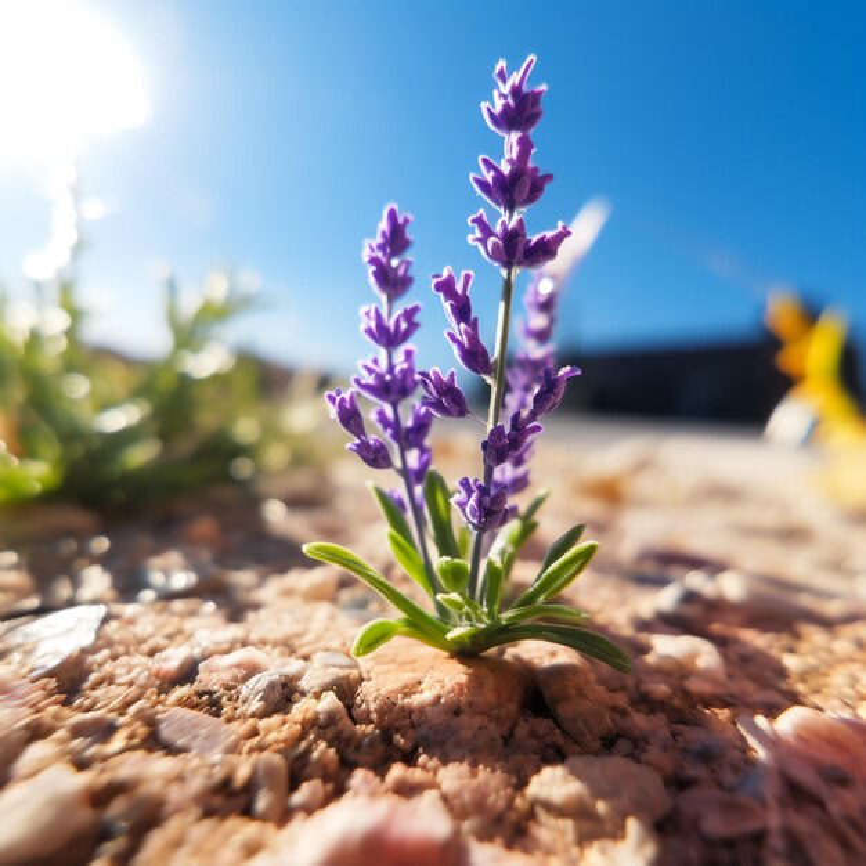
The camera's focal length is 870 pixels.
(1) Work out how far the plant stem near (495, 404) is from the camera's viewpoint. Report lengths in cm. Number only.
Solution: 17.1
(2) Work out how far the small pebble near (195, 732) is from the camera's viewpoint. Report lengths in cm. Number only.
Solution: 15.6
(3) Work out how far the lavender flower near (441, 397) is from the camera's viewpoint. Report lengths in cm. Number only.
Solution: 17.3
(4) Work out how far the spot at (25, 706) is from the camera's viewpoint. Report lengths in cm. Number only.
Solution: 15.9
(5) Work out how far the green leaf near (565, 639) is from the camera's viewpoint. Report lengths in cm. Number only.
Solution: 17.5
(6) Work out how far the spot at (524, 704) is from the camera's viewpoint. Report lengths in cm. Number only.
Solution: 17.4
